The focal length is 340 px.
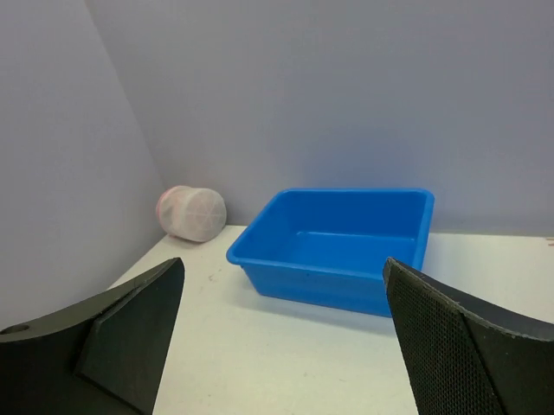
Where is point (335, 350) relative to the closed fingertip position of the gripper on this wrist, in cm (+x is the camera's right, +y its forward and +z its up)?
(9.3, 45.4, -22.7)

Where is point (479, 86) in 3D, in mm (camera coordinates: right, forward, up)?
(369, 634, 239)

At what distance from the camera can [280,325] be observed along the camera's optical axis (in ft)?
2.241

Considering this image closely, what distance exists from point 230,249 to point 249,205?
0.329 m

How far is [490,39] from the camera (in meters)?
0.590

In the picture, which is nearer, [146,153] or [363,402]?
[363,402]

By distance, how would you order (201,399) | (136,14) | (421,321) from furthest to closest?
(136,14)
(201,399)
(421,321)

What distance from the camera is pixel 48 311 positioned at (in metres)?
0.844

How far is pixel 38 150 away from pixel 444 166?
3.102 ft

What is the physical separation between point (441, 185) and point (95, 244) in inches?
36.04

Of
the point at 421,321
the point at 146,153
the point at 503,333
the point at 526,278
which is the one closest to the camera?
the point at 503,333

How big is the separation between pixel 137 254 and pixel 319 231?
589 mm

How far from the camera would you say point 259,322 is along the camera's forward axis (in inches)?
27.59

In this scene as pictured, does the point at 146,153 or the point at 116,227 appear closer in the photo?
the point at 116,227

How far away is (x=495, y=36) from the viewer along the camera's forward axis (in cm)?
58.5

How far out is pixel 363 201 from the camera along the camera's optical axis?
2.698 ft

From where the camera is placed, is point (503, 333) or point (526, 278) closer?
point (503, 333)

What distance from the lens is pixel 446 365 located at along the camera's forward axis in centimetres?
9.2

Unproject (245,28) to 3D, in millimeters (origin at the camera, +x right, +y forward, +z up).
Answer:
(-86, 754, 413)

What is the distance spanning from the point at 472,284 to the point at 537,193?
9.50 inches

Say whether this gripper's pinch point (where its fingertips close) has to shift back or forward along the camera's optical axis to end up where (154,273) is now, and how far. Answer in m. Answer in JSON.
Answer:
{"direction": "back", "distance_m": 0.028}

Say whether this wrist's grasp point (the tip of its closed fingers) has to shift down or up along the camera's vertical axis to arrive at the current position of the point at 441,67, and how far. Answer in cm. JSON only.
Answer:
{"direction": "up", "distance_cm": 29.7}

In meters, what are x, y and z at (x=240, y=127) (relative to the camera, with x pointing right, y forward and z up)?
(-0.116, 0.906, 0.228)

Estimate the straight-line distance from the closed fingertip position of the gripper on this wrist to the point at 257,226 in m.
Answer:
0.661

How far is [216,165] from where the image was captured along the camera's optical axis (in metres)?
1.013

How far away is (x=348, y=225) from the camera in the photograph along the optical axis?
87.3 centimetres

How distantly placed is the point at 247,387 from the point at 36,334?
58.3 centimetres
